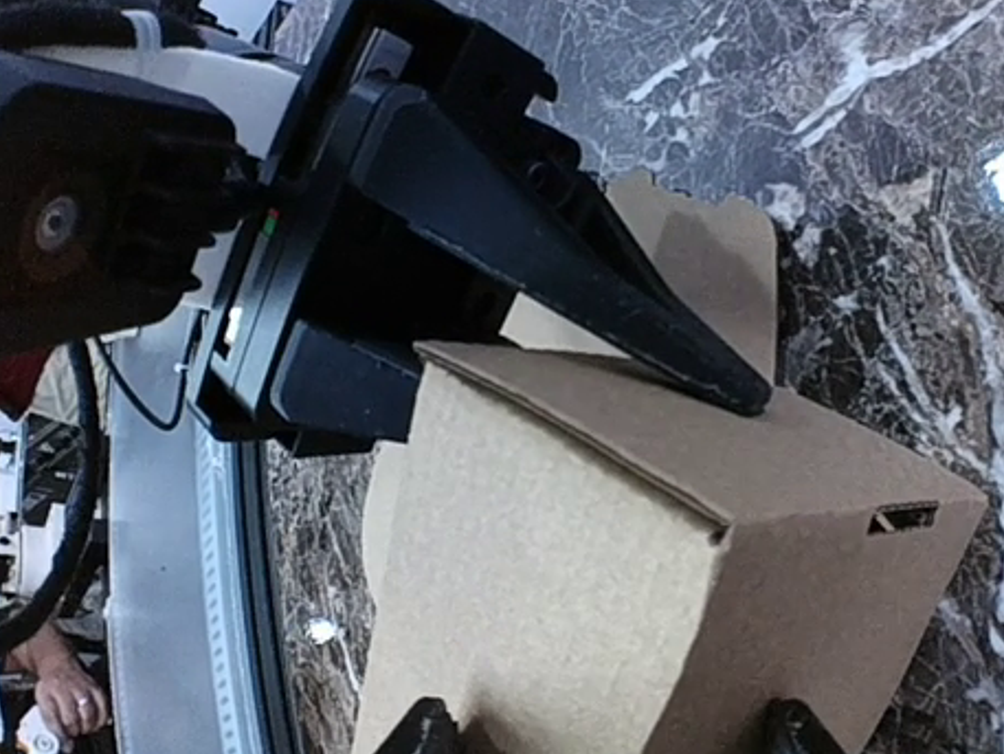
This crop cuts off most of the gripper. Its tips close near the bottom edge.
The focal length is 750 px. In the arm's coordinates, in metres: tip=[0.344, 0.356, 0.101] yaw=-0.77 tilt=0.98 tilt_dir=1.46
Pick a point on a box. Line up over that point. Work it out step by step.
Box: pixel (589, 574)
Going straight down, the gripper lands at: (612, 735)
Gap right in the image ~ 0.010 m (measured in the arm's xy plane; from this camera angle, the point appears left of the landing spot)
Gap up in the image ~ 0.023 m
Image right, in the arm's axes = (cos(yaw), sin(yaw)) = (cos(-0.77), sin(-0.77)) = (0.718, -0.696)
Image up, in the arm's axes = (-sin(yaw), cos(yaw)) = (0.696, 0.718)
Move = gap right * image right + gap up * image up = 0.010 * (0.718, -0.696) + 0.023 * (0.696, 0.718) = (0.023, 0.010) m
Goal = tip + move = (0.344, 0.356) + (0.023, 0.010) = (0.367, 0.366) m
Length of the move = sqrt(0.023**2 + 0.010**2) = 0.025 m
Lined up already (within 0.02 m)? 0.025 >= 0.02, so no
